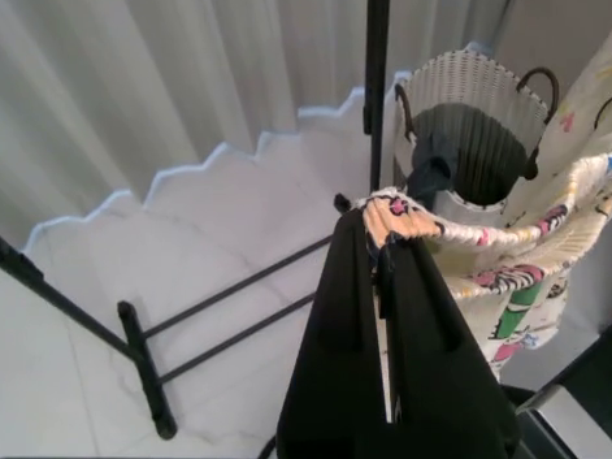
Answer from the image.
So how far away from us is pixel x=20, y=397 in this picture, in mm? 1113mm.
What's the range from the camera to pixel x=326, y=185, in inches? 57.0in.
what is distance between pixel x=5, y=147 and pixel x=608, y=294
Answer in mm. 1705mm.
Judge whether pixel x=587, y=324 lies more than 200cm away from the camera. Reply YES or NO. NO.
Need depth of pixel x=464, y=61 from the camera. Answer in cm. 108.2cm.
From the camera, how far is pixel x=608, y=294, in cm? 110.0cm.
